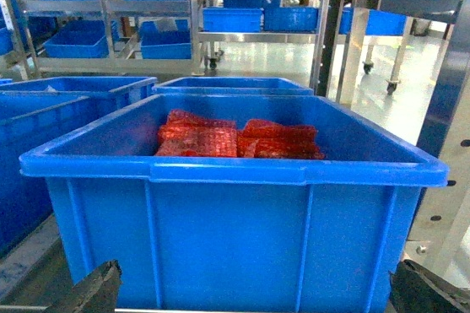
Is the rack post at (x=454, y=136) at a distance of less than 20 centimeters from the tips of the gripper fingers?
nope
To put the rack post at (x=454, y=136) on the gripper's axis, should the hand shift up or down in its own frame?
down
